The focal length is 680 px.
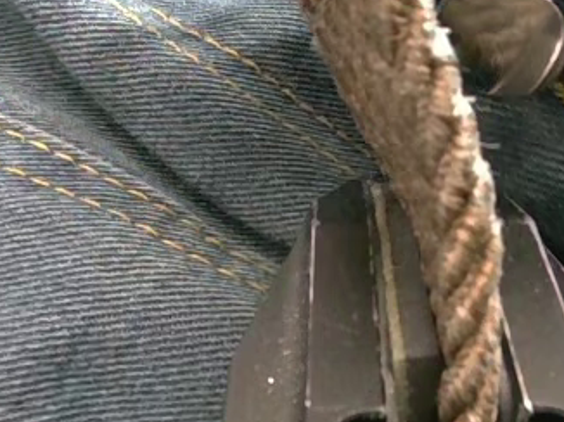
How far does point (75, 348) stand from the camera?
8.5 cm

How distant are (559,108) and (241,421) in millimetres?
55

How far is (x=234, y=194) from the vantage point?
97mm

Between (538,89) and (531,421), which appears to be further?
(538,89)

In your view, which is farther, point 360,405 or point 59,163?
point 59,163

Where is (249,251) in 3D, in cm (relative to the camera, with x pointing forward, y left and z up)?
(9.7, 0.4, -0.5)

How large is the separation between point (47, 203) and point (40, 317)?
0.63 inches

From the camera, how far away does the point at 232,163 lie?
0.097 m

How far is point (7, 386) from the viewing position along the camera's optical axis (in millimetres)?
81

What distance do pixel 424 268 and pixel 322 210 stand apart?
0.59 inches

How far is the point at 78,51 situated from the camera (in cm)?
9.8

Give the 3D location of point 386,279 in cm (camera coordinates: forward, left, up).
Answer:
(6.6, -1.0, -0.7)

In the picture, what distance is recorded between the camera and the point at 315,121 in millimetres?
99

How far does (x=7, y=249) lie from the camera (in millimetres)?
89

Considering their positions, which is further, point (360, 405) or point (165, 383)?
point (165, 383)

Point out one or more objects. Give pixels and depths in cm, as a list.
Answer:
- olive-brown braided belt (400, 102): 6.0 cm

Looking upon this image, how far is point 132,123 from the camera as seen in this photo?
0.097 m
